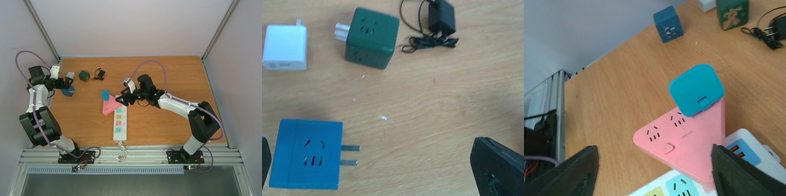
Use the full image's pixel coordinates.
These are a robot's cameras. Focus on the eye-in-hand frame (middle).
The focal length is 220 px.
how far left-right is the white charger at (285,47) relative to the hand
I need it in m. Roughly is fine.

0.11 to the left

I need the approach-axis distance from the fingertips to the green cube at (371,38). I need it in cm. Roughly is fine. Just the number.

17

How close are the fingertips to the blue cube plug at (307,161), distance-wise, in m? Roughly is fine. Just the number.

0.12

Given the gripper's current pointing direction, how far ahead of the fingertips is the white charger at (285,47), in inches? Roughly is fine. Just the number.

7

